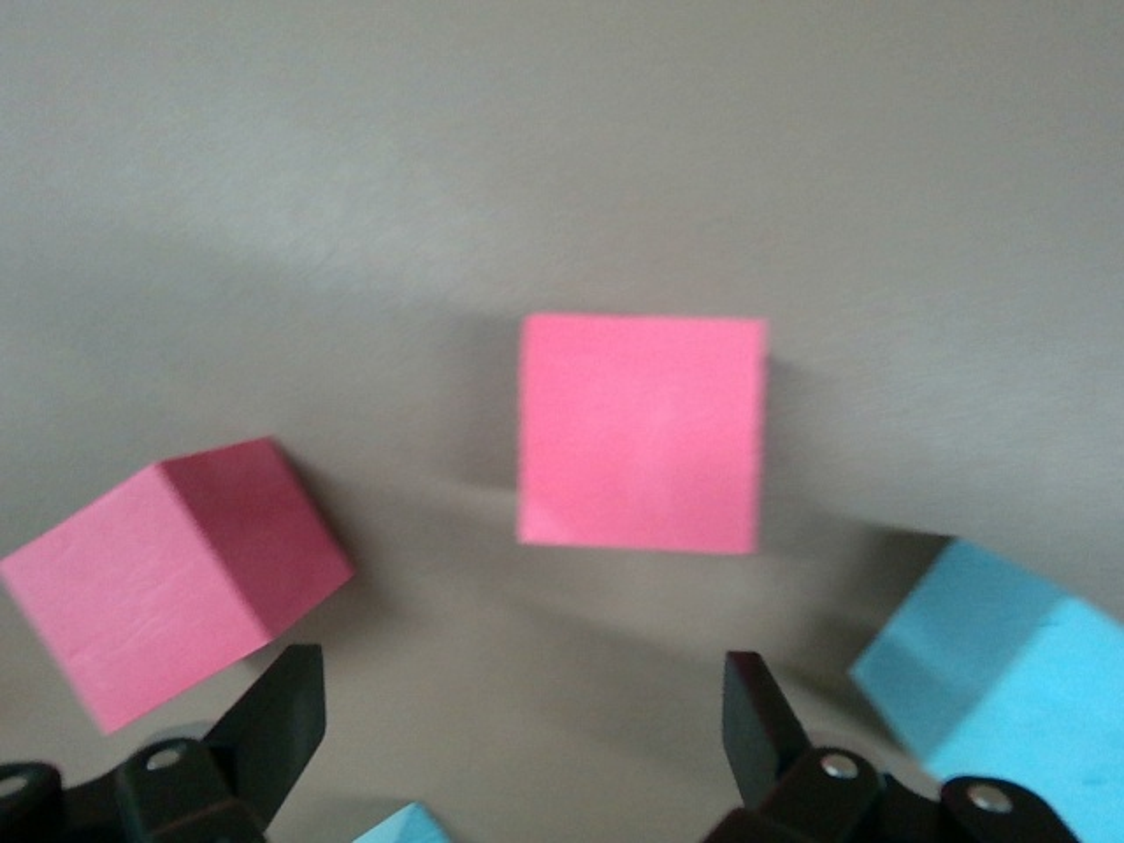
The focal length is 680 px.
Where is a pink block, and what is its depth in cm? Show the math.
Position in the image: (188, 566)
Opposite edges: (121, 485), (234, 659)
Size in the image = sqrt((234 - 121)^2 + (659 - 485)^2) = 207 px
Physical size: about 5.7 cm
Distance from the camera = focal length * physical size / size in the image = 680 * 5.7 / 207 = 18.7 cm
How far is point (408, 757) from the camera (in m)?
0.252
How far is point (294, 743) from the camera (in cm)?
13.5
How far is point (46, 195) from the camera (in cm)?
24.1
